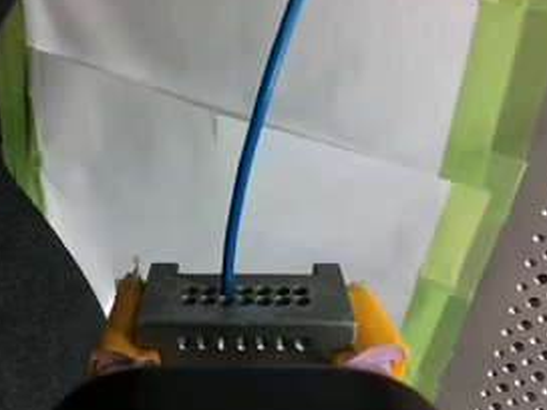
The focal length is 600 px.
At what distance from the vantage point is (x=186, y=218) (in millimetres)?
553

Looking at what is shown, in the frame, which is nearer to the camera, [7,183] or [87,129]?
[87,129]

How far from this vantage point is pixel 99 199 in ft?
1.93

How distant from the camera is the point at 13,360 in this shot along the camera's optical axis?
0.55 m

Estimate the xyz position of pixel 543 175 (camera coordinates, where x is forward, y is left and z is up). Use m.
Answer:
(0.412, -0.177, 0.019)

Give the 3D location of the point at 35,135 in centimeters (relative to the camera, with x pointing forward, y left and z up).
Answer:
(58.3, 23.4, 6.8)

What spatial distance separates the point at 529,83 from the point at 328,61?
0.13 metres

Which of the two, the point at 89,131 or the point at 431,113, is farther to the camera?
the point at 89,131

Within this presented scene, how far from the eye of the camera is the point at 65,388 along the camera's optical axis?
597 mm

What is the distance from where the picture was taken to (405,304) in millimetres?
489

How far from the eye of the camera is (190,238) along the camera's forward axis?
0.56 metres

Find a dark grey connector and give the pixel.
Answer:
(246, 310)

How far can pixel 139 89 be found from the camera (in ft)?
1.70

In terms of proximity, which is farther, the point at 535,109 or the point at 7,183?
the point at 7,183

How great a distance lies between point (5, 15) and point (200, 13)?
0.20 metres

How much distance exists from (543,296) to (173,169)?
1.014 feet

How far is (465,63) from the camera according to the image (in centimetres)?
40.5

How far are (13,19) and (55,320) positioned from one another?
0.958 ft

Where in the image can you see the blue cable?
[258,127]
